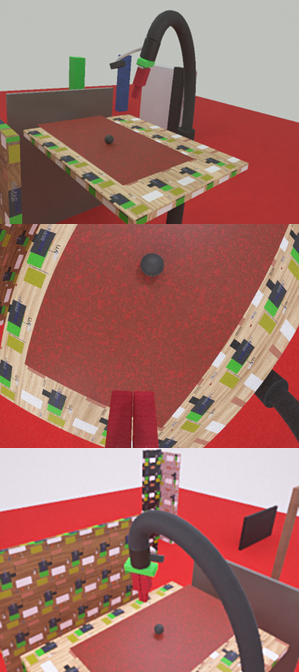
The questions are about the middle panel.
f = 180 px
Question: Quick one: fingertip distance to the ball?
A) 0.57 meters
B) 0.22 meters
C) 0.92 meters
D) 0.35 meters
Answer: B) 0.22 meters

